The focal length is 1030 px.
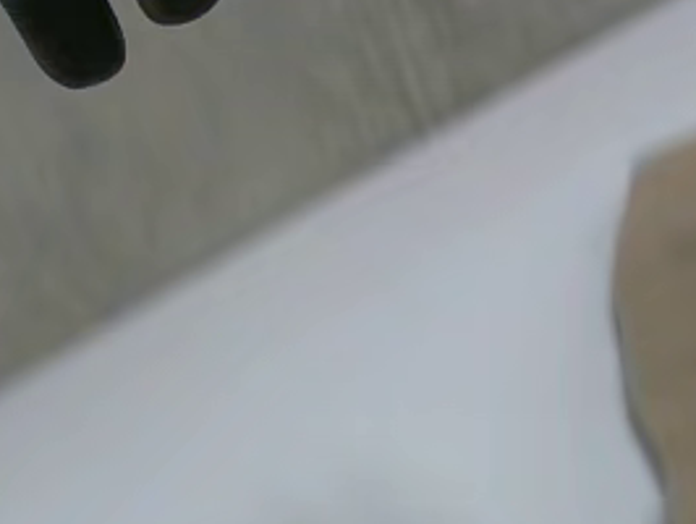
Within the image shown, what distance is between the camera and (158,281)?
655 millimetres

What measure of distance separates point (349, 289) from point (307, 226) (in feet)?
0.38

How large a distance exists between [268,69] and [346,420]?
29.2cm

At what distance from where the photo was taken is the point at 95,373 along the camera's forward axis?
1.932 feet

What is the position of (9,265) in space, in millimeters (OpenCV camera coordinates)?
(-194, 3, 623)

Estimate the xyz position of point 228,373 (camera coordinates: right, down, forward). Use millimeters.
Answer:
(-58, 56, 520)

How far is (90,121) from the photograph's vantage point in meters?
0.62

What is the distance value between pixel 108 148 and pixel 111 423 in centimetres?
18.2

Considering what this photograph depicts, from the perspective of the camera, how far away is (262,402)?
48.2 cm

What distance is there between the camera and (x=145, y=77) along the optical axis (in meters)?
0.63

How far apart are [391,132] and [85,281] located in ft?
0.71

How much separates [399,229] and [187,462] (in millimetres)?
191

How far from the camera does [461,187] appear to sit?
0.60m

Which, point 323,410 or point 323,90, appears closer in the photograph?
point 323,410

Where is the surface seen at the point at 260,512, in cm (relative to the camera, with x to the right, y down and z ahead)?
(-3.4, 9.9, 40.8)

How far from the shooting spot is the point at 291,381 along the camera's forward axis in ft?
1.60

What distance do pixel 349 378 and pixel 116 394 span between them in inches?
5.89

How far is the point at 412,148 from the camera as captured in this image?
701mm

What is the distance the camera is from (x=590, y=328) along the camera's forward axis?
42.0 centimetres
